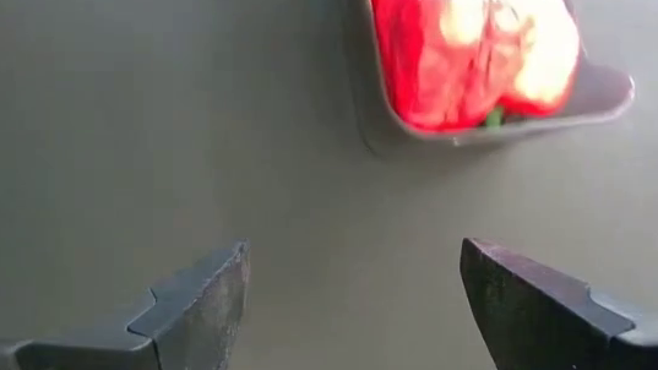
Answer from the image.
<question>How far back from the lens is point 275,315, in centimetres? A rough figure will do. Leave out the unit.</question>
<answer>28</answer>
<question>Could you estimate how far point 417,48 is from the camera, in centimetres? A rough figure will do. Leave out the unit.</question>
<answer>20</answer>
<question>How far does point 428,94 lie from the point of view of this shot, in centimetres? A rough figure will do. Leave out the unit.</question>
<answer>20</answer>
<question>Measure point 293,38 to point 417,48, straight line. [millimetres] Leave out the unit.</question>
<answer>132</answer>
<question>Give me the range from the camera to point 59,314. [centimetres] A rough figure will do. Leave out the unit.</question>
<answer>25</answer>
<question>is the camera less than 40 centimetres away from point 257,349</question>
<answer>Yes</answer>
